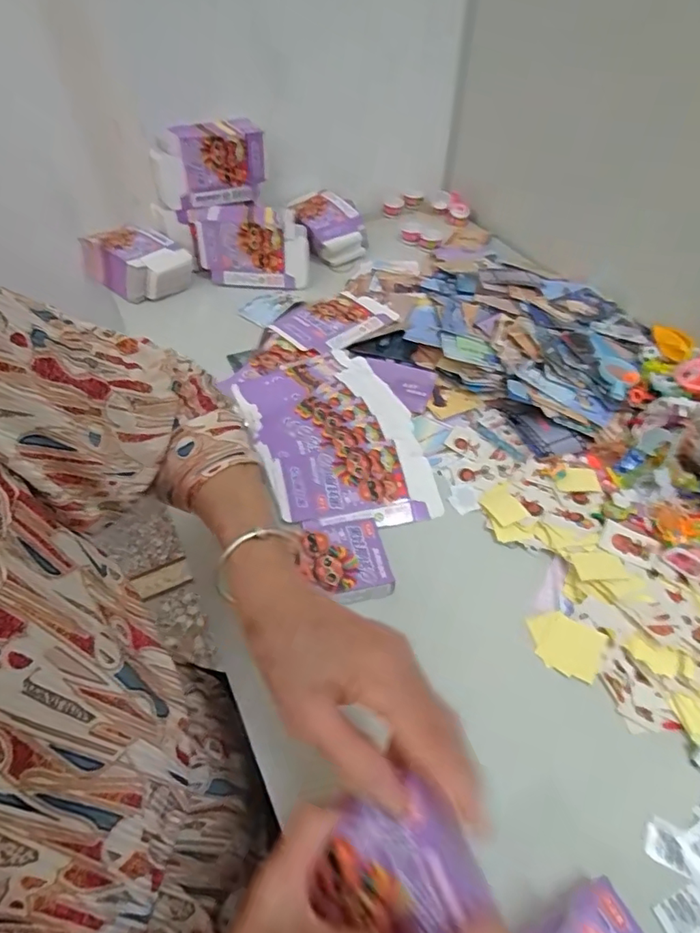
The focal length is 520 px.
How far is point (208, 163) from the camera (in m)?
0.687
